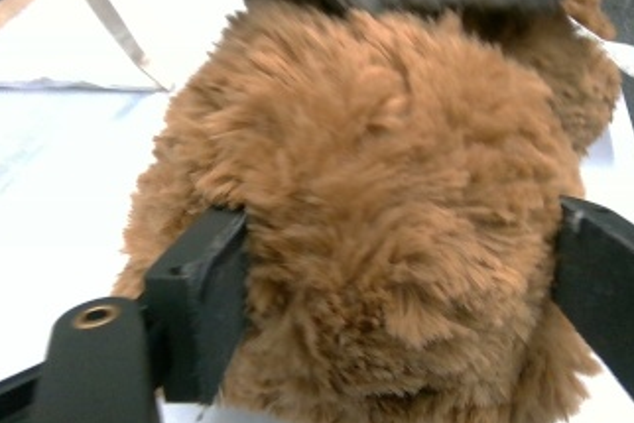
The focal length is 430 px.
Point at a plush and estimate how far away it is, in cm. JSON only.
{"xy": [390, 128], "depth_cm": 8.5}
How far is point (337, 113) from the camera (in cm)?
8.6
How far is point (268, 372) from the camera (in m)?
0.090
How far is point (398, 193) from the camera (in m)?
0.083
